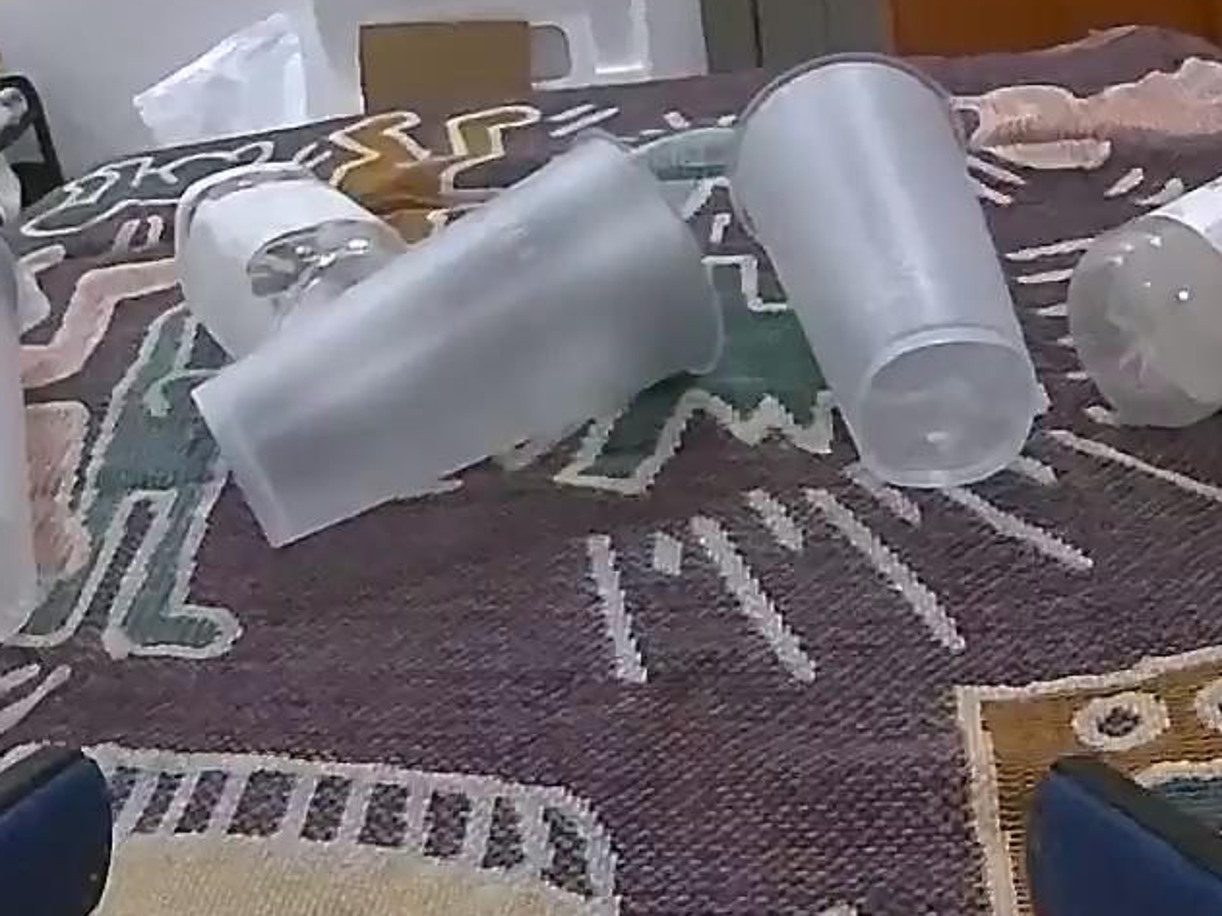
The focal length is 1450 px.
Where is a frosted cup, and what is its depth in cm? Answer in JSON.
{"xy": [855, 190], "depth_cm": 43.0}
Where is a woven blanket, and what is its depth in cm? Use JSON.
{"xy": [585, 802], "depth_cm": 32.0}
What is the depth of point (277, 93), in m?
1.810
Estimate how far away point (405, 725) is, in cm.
35.4
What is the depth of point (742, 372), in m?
0.464
